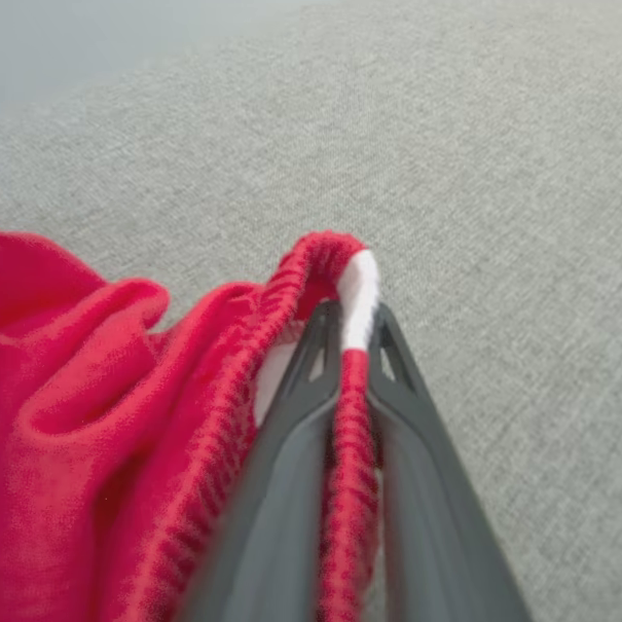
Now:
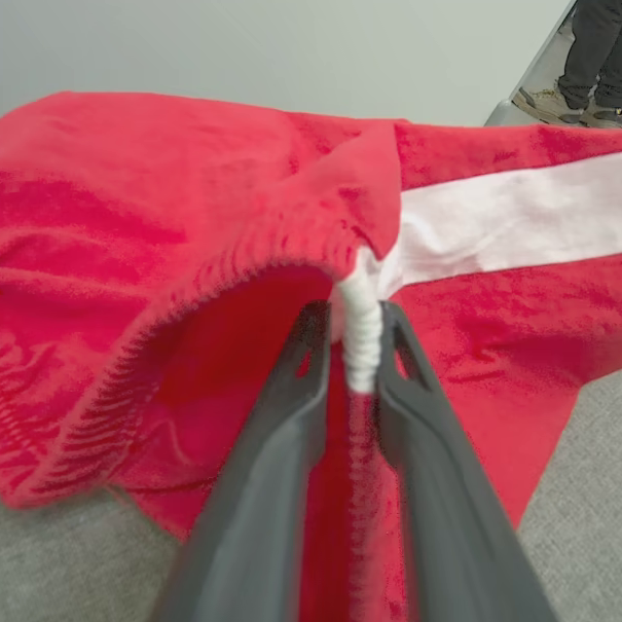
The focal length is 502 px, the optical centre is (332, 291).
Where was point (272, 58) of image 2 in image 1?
[148, 7]
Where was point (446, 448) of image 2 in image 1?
on the gripper
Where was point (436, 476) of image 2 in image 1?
on the gripper
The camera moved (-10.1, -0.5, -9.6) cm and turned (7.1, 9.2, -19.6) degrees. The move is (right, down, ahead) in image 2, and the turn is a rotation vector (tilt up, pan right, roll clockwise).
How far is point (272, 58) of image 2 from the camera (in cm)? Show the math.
In image 1: (148, 7)
Lens distortion: small
With the camera's turn undone = (148, 7) rotated by (-7.1, -9.2, 19.6) degrees = (166, 13)
Shift in x = 166 - 272 = -106 px
Pixels from centre = 166 - 332 = -166 px
Depth = (focal length · move right - pixels from centre · move ahead) / shift = (502 · (-10.1) - (-166) · (-9.6)) / (-106) = (-5070.2 - 1593.6) / (-106) = -6663.8 / (-106) = 62.9 cm
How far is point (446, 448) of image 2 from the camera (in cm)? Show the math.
In image 1: it moves with the camera, so can't triangulate
Depth ≈ 7.1 cm
